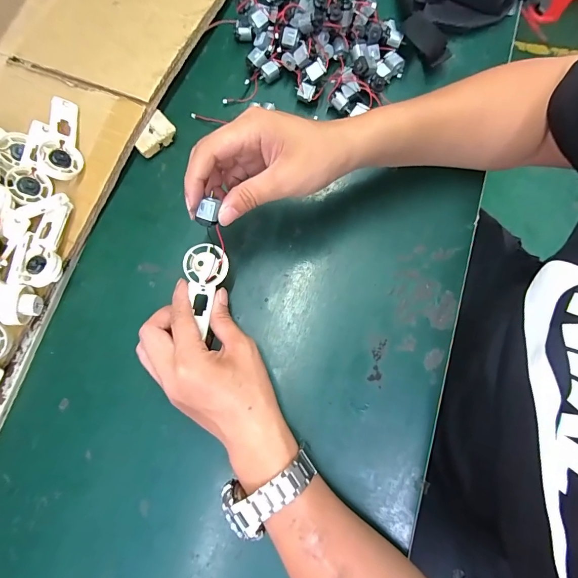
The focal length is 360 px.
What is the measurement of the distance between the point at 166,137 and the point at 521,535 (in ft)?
1.60

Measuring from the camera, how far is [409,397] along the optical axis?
346mm

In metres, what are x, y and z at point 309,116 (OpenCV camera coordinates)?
(0.024, -0.205, 0.428)

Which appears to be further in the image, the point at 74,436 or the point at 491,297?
the point at 491,297

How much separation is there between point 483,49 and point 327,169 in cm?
32.2

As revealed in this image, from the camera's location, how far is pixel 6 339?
1.136 ft

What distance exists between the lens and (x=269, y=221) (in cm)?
39.3

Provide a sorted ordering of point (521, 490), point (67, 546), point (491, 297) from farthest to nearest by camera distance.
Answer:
point (491, 297), point (67, 546), point (521, 490)

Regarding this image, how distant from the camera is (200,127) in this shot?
0.42 m

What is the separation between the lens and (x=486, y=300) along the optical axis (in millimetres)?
408

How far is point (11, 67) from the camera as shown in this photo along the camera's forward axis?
43.2 centimetres

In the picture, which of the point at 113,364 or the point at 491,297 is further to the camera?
the point at 491,297

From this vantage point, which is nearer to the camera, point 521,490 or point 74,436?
point 521,490

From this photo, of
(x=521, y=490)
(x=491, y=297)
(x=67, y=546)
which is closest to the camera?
(x=521, y=490)

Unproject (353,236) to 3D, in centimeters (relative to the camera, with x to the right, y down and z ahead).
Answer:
(6.8, -5.6, 38.4)

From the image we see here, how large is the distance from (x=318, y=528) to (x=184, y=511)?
135 mm

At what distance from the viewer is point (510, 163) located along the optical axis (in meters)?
0.37

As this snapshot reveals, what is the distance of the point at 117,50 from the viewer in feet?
1.36

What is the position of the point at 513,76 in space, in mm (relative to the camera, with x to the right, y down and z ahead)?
(211, -200, 339)

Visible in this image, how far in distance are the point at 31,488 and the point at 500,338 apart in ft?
1.56

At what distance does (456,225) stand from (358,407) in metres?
0.22

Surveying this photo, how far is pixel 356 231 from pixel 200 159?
182 mm

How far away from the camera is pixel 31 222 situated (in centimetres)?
35.8
